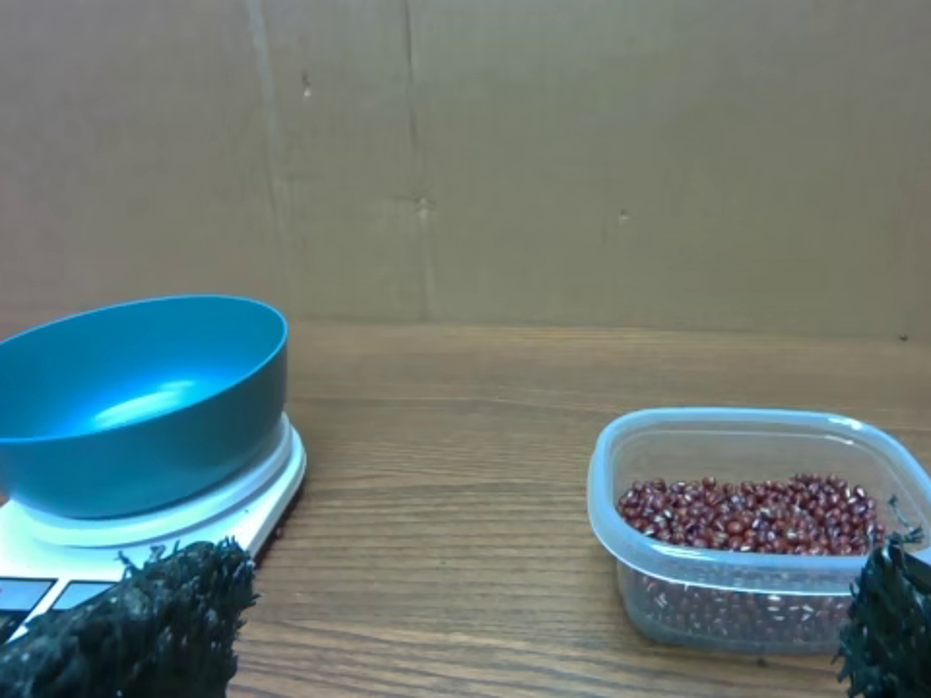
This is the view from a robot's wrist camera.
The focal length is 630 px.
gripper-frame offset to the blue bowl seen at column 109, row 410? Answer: left by 286 millimetres, down by 131 millimetres, forward by 271 millimetres
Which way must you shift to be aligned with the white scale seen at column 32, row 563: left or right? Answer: left
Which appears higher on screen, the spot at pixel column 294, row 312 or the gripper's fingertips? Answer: the spot at pixel column 294, row 312
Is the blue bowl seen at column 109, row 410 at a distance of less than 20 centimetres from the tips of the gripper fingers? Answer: no
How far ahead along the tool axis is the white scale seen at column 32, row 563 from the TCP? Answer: 166 millimetres
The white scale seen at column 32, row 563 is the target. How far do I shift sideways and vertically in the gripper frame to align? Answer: left by 264 millimetres, down by 158 millimetres
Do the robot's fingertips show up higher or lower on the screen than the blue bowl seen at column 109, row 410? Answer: lower
